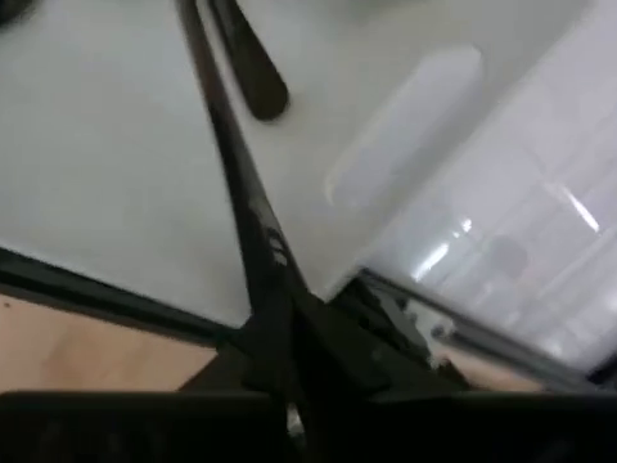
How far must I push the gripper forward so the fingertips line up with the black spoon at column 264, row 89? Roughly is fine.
approximately 7 cm

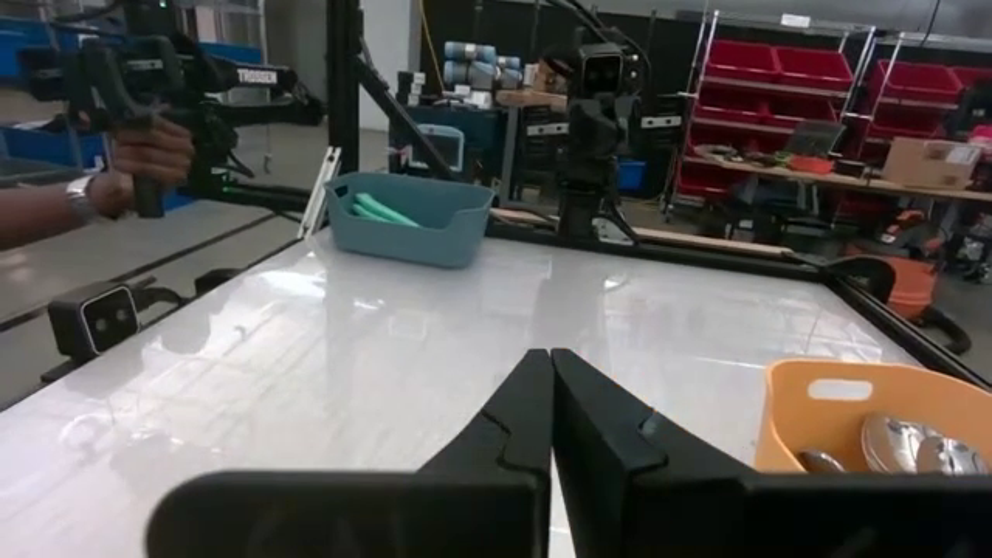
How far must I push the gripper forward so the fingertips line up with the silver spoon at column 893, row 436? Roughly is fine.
approximately 16 cm

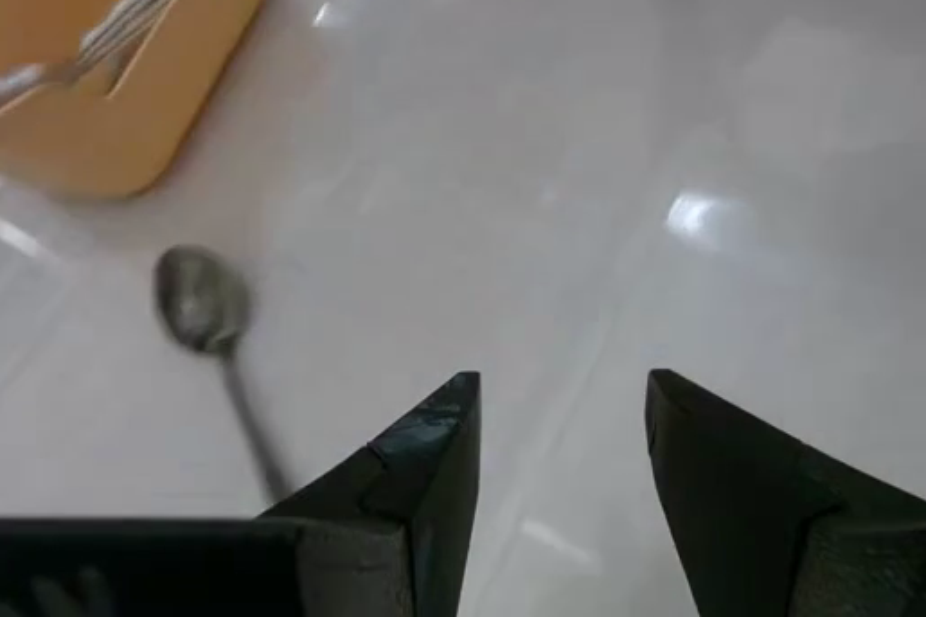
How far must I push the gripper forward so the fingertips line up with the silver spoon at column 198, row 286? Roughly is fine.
approximately 15 cm

